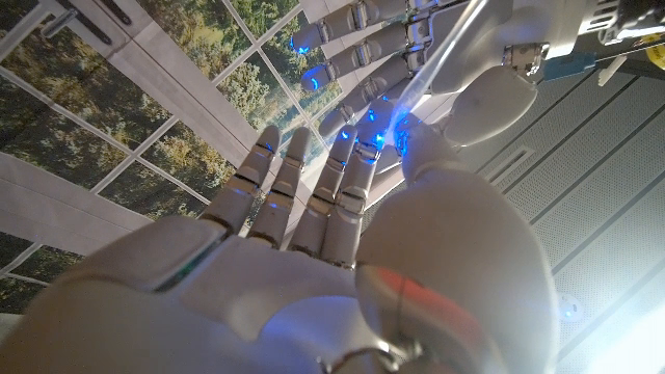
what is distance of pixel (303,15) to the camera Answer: 47.0 cm
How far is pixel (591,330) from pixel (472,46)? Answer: 129.6 cm
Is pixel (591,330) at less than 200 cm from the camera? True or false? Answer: true
